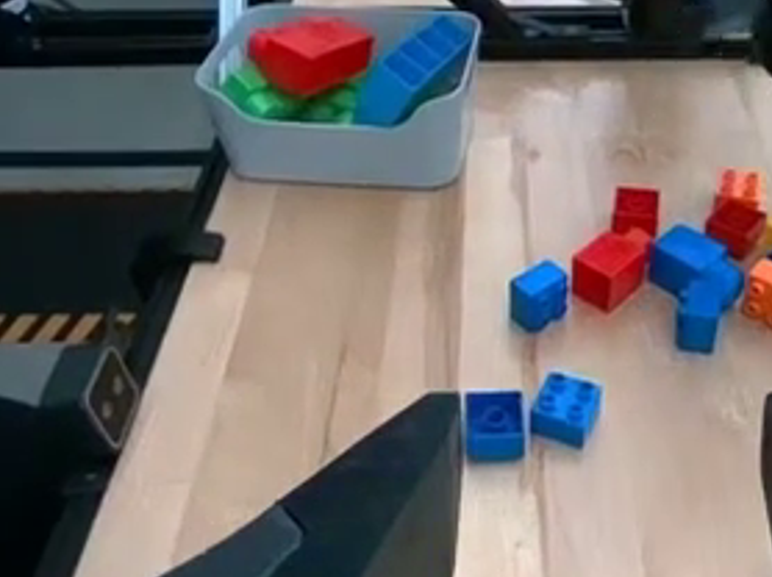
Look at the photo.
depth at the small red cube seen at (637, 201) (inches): 25
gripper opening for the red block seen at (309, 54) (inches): 3
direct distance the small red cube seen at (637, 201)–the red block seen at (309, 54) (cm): 26
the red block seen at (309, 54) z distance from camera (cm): 65
